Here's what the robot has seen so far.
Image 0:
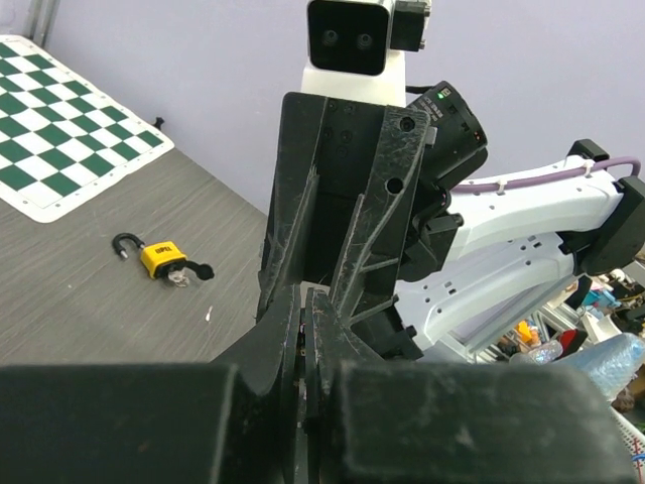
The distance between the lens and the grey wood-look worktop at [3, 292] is 42 cm.
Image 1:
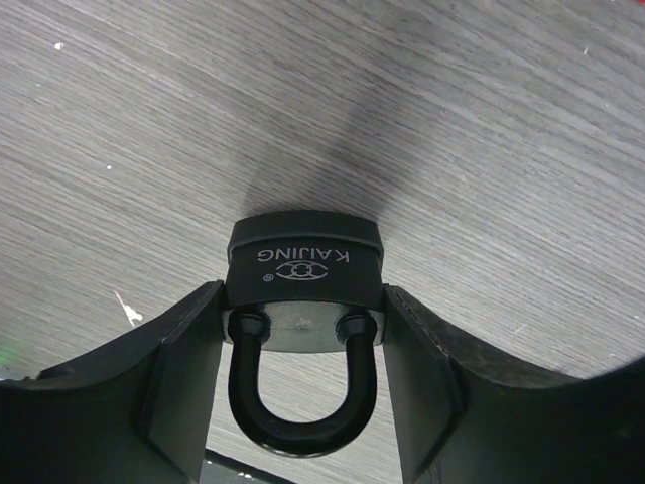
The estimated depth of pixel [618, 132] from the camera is 14 cm.
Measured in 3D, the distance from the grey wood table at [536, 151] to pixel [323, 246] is 8 cm.
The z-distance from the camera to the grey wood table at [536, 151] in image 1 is 15 cm.
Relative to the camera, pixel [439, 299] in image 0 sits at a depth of 51 cm.
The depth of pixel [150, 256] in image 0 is 54 cm.
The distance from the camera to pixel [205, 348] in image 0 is 52 cm.
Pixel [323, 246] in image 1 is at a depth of 15 cm.
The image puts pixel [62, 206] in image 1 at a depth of 19 cm.
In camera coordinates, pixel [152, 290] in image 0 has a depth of 53 cm.
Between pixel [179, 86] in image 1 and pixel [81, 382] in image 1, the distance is 11 cm.
